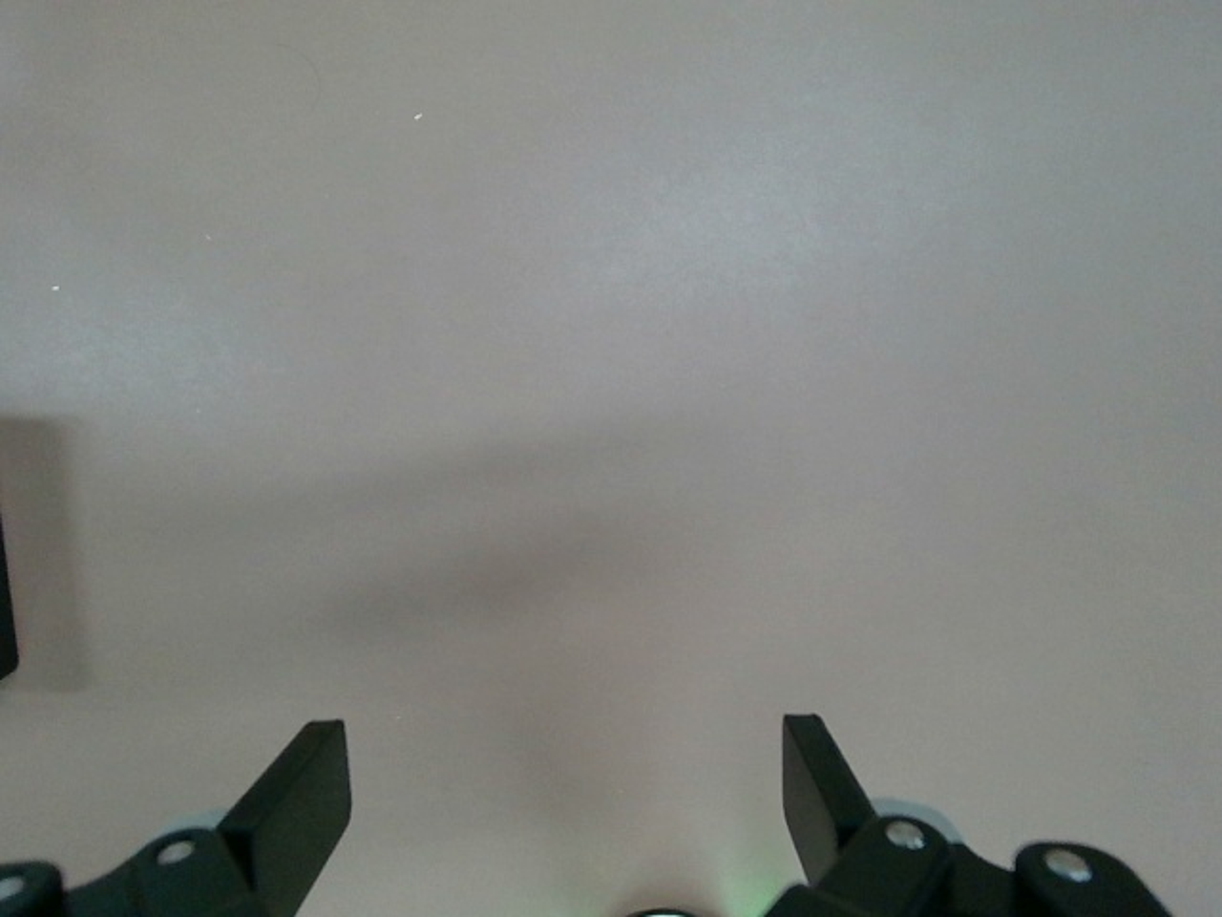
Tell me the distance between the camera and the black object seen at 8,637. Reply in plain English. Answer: Looks like 0.664 meters.
